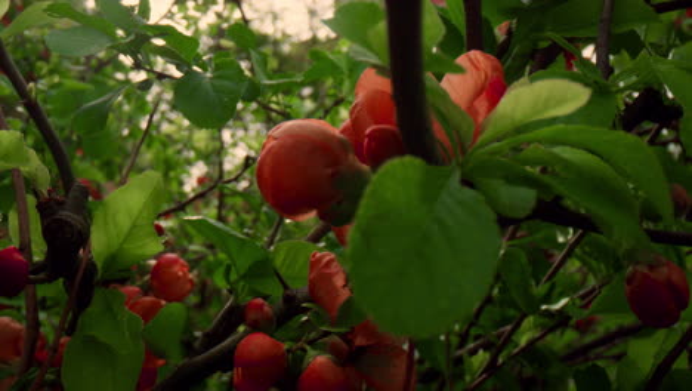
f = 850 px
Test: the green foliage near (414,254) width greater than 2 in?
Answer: no
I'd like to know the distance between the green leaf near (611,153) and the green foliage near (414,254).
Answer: approx. 2 in
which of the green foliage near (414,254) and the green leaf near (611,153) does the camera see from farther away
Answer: the green leaf
